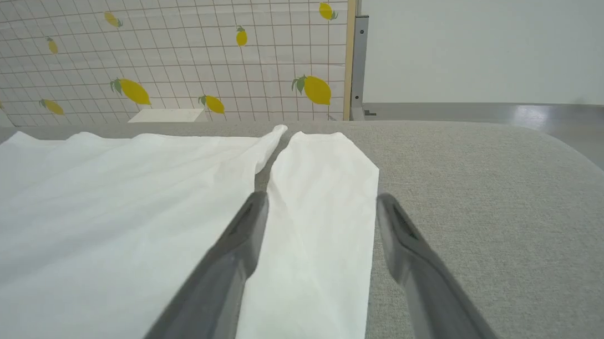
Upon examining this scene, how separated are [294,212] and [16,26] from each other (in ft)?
3.69

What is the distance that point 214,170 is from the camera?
0.26 meters

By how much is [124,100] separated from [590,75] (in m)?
1.57

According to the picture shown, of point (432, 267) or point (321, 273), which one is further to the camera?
point (321, 273)

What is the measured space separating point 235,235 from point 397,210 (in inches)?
2.18

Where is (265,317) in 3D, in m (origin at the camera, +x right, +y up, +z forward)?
(-0.021, -0.088, 0.161)

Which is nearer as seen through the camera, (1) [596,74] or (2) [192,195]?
(2) [192,195]

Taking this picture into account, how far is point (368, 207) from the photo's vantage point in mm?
227

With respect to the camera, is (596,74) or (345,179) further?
(596,74)

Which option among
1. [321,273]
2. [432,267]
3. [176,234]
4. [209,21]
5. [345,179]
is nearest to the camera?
[432,267]

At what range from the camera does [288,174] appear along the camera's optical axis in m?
0.27

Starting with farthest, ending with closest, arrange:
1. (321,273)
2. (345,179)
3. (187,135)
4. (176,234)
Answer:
(187,135) > (345,179) > (176,234) > (321,273)

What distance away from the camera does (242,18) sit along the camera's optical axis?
2.420 feet

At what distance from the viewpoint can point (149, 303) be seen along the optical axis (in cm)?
17.3

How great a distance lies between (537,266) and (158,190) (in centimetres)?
31.0

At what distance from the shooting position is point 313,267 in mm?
185

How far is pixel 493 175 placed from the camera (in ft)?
0.85

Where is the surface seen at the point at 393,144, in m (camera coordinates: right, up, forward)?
(0.105, 0.029, 0.310)

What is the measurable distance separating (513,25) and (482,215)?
0.90 metres

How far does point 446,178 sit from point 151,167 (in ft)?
0.97

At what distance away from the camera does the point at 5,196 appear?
26.7 cm

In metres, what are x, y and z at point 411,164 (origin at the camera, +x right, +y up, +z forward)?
(0.112, 0.005, 0.276)

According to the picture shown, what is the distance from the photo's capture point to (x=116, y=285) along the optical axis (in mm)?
184
